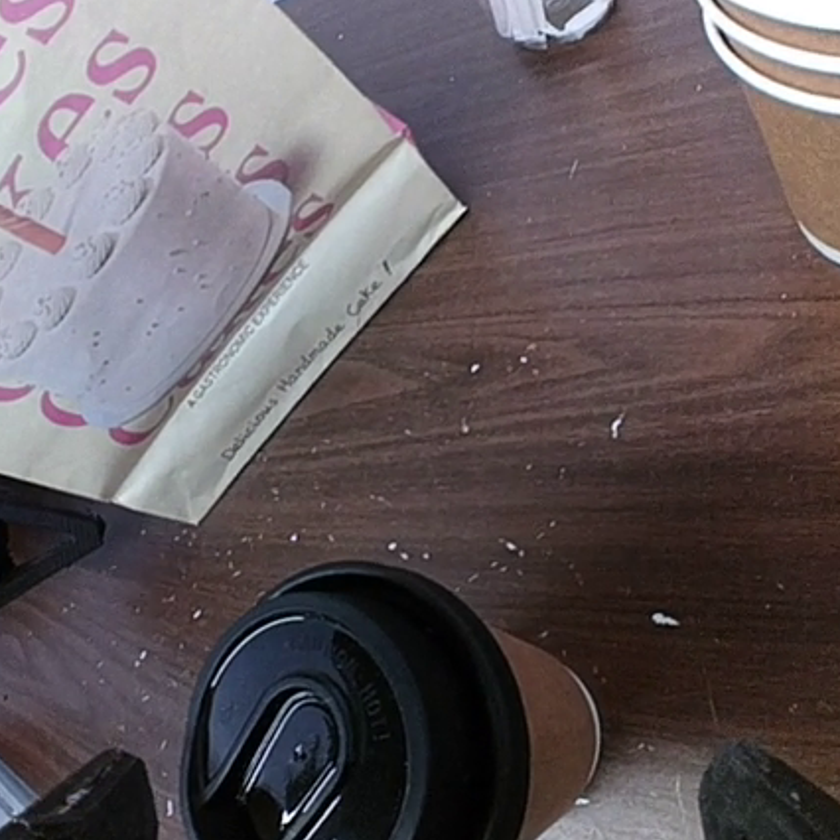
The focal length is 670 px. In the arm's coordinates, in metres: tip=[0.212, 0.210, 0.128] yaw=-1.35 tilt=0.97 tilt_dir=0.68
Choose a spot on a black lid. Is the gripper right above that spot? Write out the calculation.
Black lid: pixel (357, 752)
Where the gripper would land: (504, 780)
Offset right in the picture ≈ -0.024 m
Offset up in the picture ≈ 0.006 m
Picture right, in the arm's axes = (cos(yaw), sin(yaw)) = (cos(-1.35), sin(-1.35)) = (0.219, -0.976)
Picture up, in the arm's axes = (-sin(yaw), cos(yaw)) = (0.976, 0.219)
Move = offset right × picture right + offset up × picture up = -0.024 × (0.219, -0.976) + 0.006 × (0.976, 0.219) = (0.001, 0.025) m
Goal = tip + move = (0.212, 0.210) + (0.001, 0.025) = (0.213, 0.235) m
Length of the move = √(0.001² + 0.025²) = 0.025 m
Lined up (within 0.02 m)? 0.025 ≥ 0.02, so no
